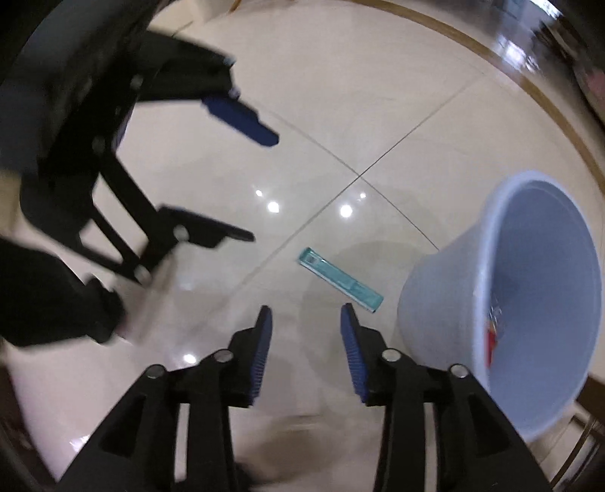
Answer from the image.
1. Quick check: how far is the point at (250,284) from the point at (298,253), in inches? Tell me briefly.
From the point at (250,284) to the point at (298,253) it is 4 in.
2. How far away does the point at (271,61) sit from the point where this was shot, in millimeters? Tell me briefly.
In this image, the depth of the point at (271,61) is roughly 523 mm.
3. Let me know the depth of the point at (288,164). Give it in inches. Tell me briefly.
The z-distance from the camera to the point at (288,164) is 17 in.
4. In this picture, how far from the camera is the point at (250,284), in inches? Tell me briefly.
The point at (250,284) lies at roughly 15 in from the camera.
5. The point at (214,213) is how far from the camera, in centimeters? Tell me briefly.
Looking through the camera, the point at (214,213) is about 42 cm away.
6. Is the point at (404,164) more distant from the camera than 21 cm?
yes
